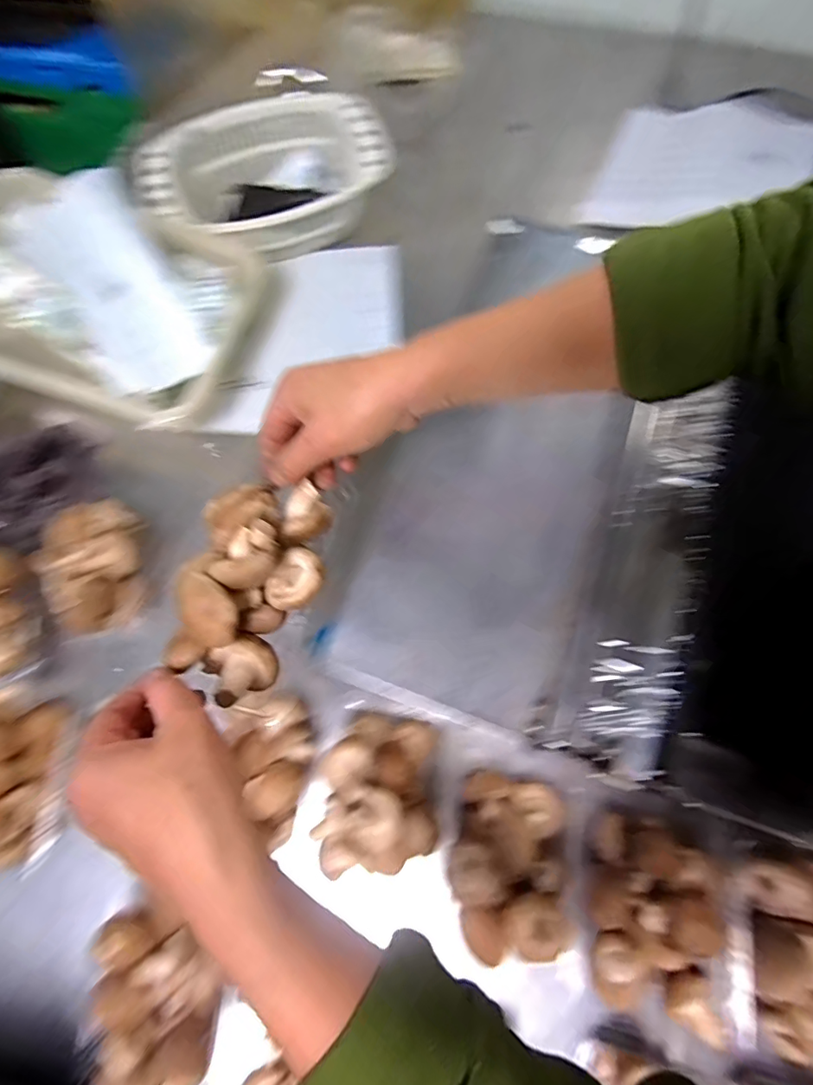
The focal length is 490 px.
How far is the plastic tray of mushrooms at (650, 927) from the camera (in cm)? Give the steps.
Opposite edges: (611, 805), (723, 1050)
Actual size ≈ 24.4 cm
Size in pixels = √((723 − 611)² + (1050 − 805)²) = 269 px
Depth = focal length × actual size / size in pixels = 490 × 24.4 / 269 = 44.4 cm
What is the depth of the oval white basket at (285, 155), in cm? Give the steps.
Opposite edges: (136, 202), (391, 138)
Actual size ≈ 36.9 cm
Size in pixels = √((391 − 136)² + (202 − 138)²) = 263 px
Depth = focal length × actual size / size in pixels = 490 × 36.9 / 263 = 68.7 cm
